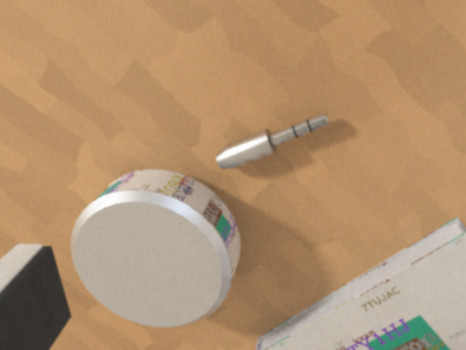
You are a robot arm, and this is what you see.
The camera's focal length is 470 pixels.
remaining end effector advance to the book (millimetres) = 120
finger-to-plug gap (millimetres) = 130
claw alignment to the book (millimetres; count left and up as positive) = (-51, -126)
lateral gap from the fingertips to the can (millimetres; positive means left) = 65
